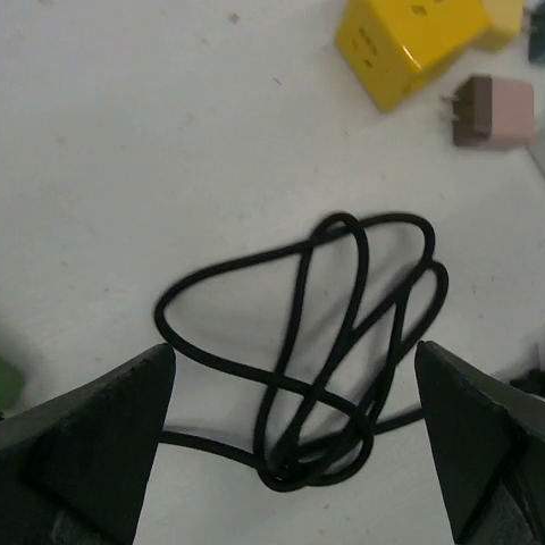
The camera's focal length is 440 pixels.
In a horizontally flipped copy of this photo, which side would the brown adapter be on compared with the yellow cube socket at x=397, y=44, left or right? Left
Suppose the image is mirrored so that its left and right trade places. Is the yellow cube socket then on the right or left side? Left
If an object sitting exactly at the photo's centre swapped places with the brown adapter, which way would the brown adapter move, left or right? Left
